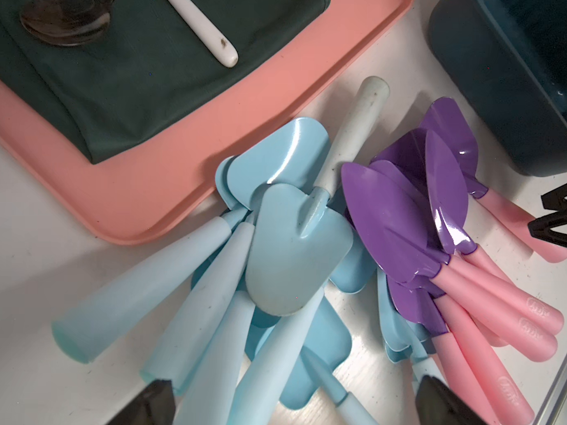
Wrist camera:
The dark blue oblong storage box at pixel (503, 57): how do the jaws need to move on all three axes to get there? Measure in metres. A rough figure will do. Use signs: + is right and down and forward.
0.19, -0.11, 0.23
